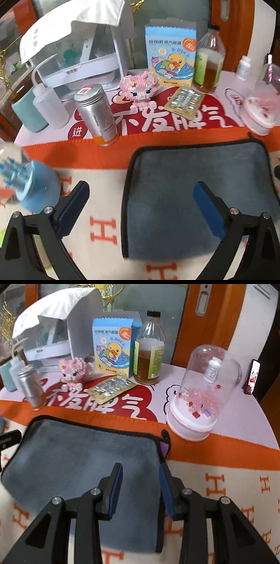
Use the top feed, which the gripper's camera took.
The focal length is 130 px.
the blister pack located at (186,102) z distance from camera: 30 cm
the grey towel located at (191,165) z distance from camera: 21 cm
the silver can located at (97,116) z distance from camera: 20 cm
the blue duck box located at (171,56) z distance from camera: 28 cm
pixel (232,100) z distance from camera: 31 cm
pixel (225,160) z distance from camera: 20 cm
